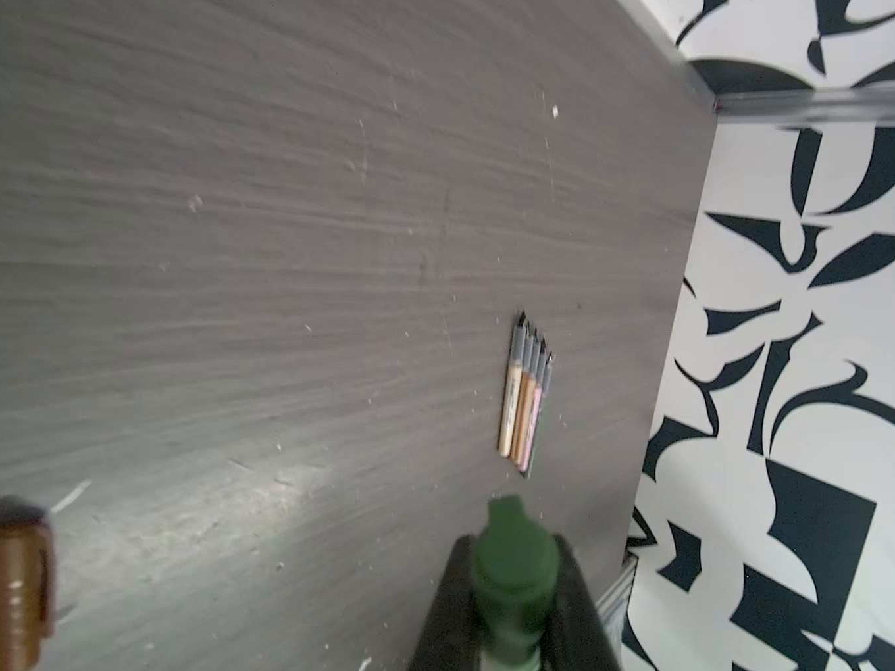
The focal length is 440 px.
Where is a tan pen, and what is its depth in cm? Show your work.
Position in the image: (520, 331)
Edge pixels: (504, 456), (520, 315)
Span in the image = sqrt((520 - 504)^2 + (456 - 315)^2) = 142 px
True span: about 12.1 cm
Distance = focal length * true span / span in the image = 440 * 12.1 / 142 = 37.5 cm
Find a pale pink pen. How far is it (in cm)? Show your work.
Position in the image: (546, 364)
Edge pixels: (521, 472), (547, 357)
Span in the image = sqrt((547 - 521)^2 + (472 - 357)^2) = 118 px
True span: about 10.6 cm
Distance = focal length * true span / span in the image = 440 * 10.6 / 118 = 39.5 cm
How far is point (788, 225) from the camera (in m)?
0.648
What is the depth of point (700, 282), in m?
0.727
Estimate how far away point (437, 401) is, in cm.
32.7
